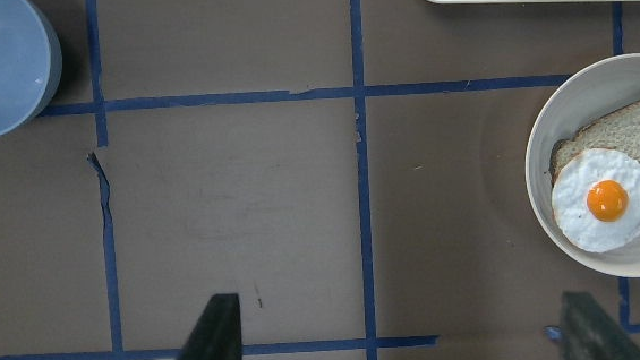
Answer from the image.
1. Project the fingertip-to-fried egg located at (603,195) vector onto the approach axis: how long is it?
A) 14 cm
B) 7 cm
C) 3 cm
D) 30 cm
D
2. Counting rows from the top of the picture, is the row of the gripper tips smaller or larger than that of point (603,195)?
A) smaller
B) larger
B
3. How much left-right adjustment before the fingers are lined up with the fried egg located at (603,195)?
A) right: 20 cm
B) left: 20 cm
A
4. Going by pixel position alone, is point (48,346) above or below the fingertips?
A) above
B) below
B
